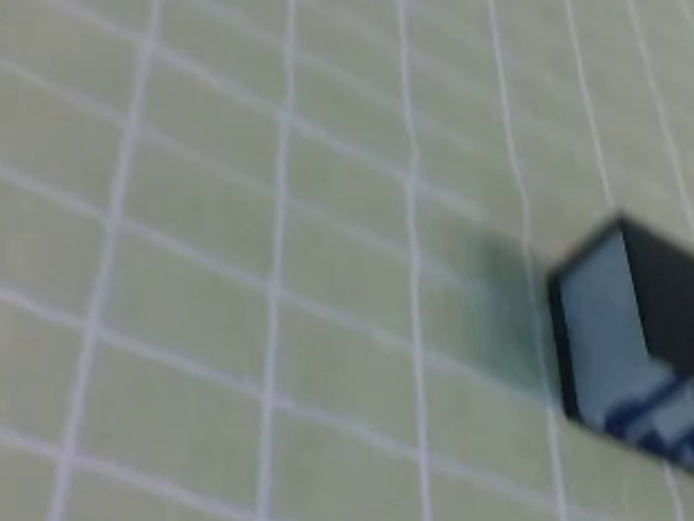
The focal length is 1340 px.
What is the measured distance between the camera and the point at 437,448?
14.98 inches

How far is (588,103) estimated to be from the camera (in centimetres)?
58.3

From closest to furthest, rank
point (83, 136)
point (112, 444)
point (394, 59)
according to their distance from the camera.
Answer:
point (112, 444)
point (83, 136)
point (394, 59)

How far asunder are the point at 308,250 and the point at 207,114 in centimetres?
5.7

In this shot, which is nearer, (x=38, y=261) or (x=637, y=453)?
(x=38, y=261)

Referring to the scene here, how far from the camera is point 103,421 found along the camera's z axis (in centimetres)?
32.6

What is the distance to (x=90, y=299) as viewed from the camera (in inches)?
13.81

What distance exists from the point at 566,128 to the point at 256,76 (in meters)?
0.156

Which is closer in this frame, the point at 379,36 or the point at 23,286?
the point at 23,286

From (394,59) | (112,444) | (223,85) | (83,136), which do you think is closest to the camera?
(112,444)

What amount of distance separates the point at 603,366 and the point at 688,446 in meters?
0.037

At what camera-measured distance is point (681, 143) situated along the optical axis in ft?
1.991

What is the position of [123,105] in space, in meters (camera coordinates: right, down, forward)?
(-0.067, -0.046, 0.412)

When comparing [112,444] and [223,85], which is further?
[223,85]

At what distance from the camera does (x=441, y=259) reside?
44.6 centimetres

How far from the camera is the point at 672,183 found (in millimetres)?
575

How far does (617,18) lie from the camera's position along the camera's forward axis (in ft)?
2.171

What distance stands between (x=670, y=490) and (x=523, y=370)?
0.202 feet

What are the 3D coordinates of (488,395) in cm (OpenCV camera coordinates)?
(4.3, 4.1, 41.0)

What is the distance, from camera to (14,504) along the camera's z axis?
0.976ft

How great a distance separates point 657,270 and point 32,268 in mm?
192

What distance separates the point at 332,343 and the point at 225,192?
5.9 cm

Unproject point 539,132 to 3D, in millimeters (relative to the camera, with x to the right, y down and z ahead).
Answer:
(77, -51, 543)
